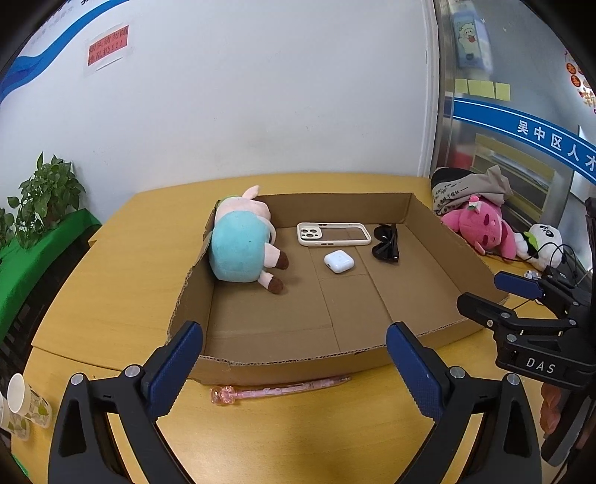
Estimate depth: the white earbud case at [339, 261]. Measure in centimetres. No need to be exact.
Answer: roughly 38 centimetres
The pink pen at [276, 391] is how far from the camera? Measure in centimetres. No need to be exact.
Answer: roughly 22 centimetres
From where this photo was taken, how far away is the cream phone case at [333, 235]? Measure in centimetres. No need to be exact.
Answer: roughly 47 centimetres
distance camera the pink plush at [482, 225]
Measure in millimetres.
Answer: roughly 404 millimetres
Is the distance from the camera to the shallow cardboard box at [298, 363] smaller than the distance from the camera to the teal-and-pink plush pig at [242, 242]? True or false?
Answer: true
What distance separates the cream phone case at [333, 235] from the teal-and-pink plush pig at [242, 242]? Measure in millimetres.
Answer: roughly 229 millimetres
